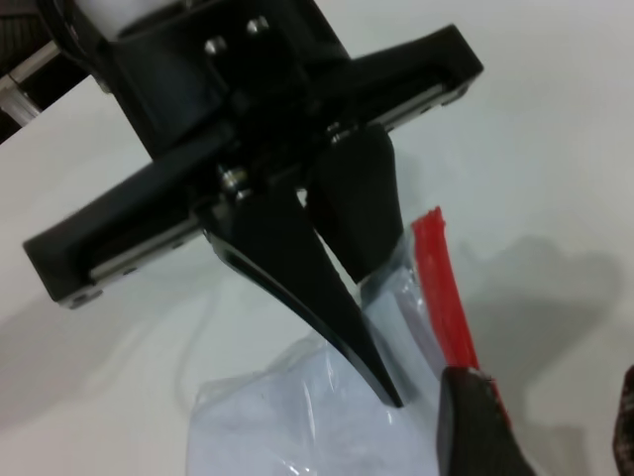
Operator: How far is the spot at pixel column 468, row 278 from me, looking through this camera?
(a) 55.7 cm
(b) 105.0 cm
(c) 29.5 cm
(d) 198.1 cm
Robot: c
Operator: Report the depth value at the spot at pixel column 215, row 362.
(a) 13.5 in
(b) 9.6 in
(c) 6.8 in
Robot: a
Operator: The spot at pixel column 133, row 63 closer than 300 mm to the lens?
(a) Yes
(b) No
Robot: a
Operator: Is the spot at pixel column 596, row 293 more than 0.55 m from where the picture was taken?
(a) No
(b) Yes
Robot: a
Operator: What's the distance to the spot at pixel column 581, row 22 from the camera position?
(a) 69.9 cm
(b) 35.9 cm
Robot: b
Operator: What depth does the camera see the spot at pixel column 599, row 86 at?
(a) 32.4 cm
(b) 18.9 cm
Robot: a
